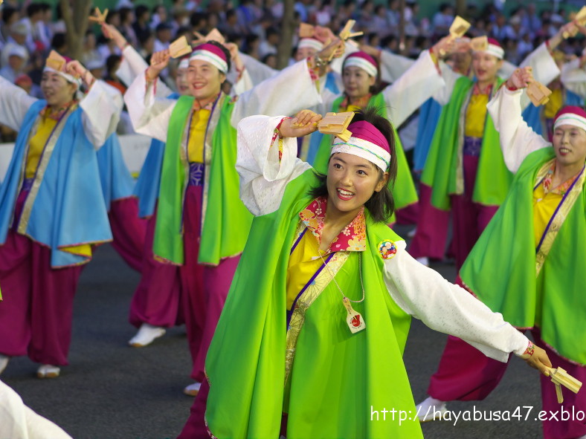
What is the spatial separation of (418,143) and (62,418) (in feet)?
16.4

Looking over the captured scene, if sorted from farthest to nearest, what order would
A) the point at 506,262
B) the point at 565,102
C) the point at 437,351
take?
the point at 565,102 → the point at 437,351 → the point at 506,262

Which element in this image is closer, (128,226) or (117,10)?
(128,226)

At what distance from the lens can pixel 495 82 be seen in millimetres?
6760

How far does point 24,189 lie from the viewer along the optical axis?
16.0ft

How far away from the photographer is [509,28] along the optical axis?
19.1m

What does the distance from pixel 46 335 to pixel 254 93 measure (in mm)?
1614

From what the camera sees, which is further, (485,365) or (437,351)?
(437,351)

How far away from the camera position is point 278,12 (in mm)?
15267

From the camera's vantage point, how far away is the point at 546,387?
3.88m

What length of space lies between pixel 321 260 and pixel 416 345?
9.28ft

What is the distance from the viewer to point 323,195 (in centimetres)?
290

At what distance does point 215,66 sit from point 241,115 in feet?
1.28

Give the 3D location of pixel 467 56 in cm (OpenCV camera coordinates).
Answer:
(137, -129, 766)

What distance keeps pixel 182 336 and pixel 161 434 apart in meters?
1.78

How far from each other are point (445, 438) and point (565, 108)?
1.49 metres

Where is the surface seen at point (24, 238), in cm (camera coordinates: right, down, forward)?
(-136, 9, 486)

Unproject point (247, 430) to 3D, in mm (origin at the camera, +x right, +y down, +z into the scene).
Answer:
(-127, 586, 2677)

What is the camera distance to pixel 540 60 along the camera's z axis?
272 inches

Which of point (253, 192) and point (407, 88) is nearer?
point (253, 192)

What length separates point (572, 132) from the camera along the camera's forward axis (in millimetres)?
4043

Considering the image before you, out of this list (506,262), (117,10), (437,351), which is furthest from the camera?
(117,10)

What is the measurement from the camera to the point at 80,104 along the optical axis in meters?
4.83
